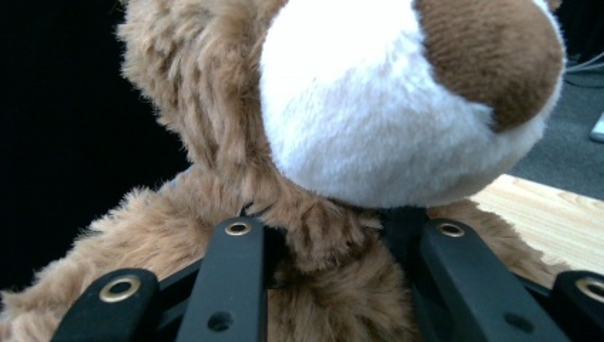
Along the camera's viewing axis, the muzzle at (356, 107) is 6 cm out.
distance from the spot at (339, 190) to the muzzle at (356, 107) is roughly 2 cm
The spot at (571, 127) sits 124 cm from the camera.
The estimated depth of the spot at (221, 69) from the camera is 7 cm.
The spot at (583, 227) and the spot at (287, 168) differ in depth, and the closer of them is the spot at (287, 168).
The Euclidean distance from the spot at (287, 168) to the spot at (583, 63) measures 201 cm.
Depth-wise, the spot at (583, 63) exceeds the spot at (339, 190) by 140 cm.
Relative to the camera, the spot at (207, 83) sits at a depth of 8 cm.
